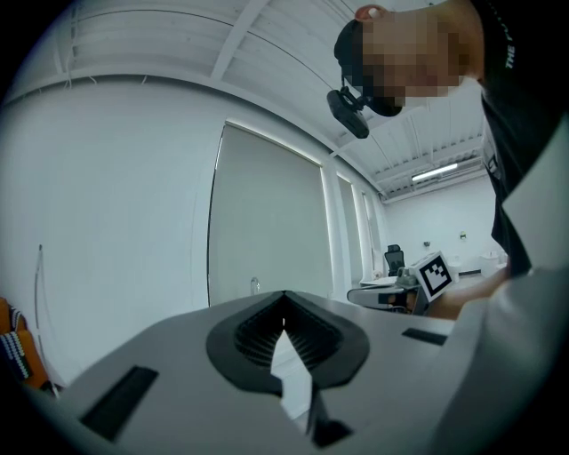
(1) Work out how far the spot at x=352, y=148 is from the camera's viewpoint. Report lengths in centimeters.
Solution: I'd estimate 204.7cm.
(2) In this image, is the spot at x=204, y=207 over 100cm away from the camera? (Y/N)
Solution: N
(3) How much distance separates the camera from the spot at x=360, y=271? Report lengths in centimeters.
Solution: Maybe 223.6cm.
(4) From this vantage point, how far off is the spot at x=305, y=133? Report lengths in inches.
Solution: 66.6in, roughly.
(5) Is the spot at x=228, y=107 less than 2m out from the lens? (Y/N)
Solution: Y
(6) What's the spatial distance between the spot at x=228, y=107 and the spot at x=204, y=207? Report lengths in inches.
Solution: Somewhere around 43.7in.
